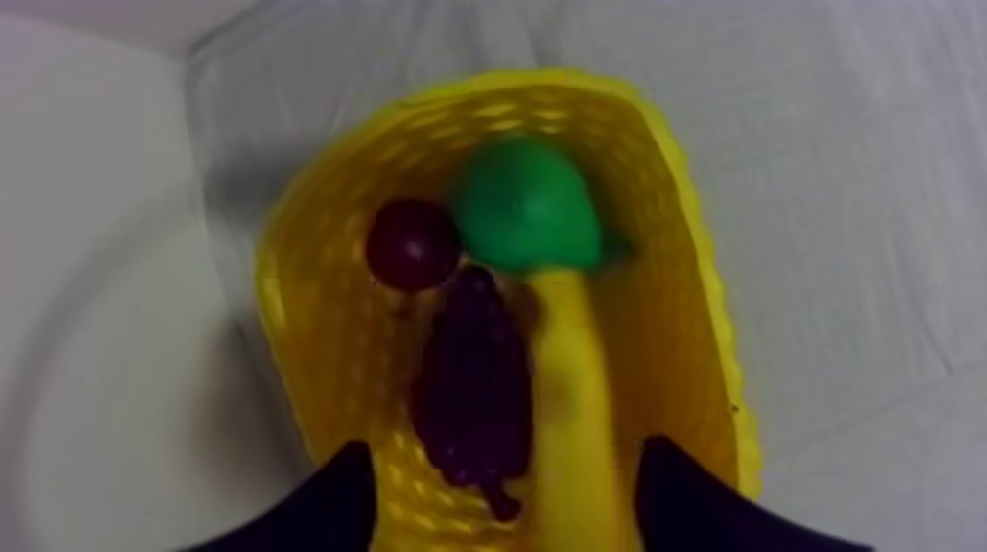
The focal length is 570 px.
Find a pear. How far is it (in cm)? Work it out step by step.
Position in the image: (526, 207)
Endpoints: (451, 204), (594, 204)
Span in the image = 594 - 451 = 143 px
True span ≈ 6.7 cm
Depth = focal length × true span / span in the image = 570 × 6.7 / 143 = 26.7 cm
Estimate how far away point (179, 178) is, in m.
0.350
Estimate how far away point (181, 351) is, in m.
0.316
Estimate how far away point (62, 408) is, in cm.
22.3
